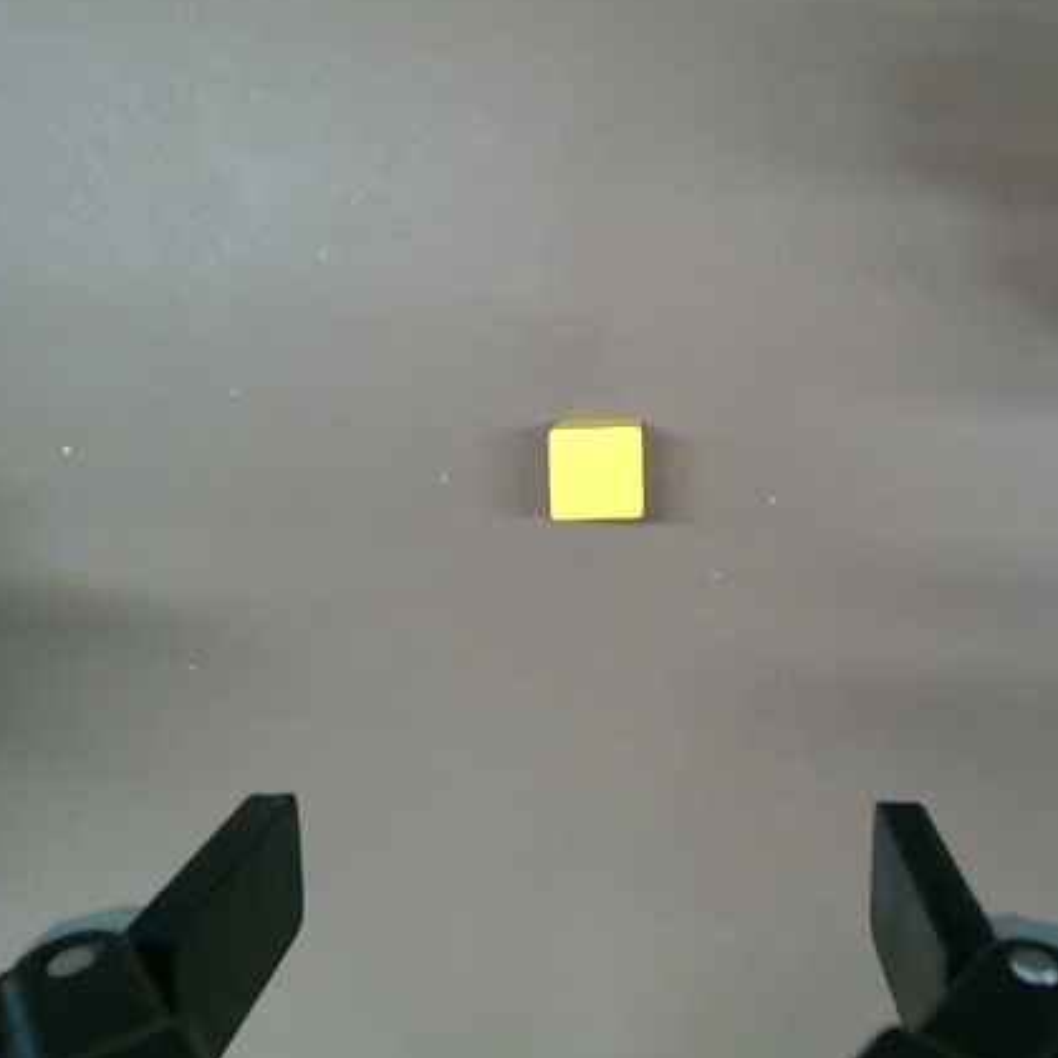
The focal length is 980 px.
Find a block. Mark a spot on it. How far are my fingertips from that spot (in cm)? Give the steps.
Where the fingertips would meet: pixel (596, 826), depth ~ 16.4 cm
Block: pixel (594, 455), depth ~ 52.0 cm
Forward = object depth - fingertip depth = 52.0 - 16.4 = 35.6 cm
Right of the fingertips ~ -2.4 cm
Down from the fingertips ~ -6.8 cm
Total distance = sqrt(forward**2 + right**2 + down**2) = sqrt(35.6**2 + (-2.4)**2 + (-6.8)**2) = 36.3 cm
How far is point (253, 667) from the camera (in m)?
0.59
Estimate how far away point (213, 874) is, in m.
0.12
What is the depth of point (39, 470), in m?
0.57
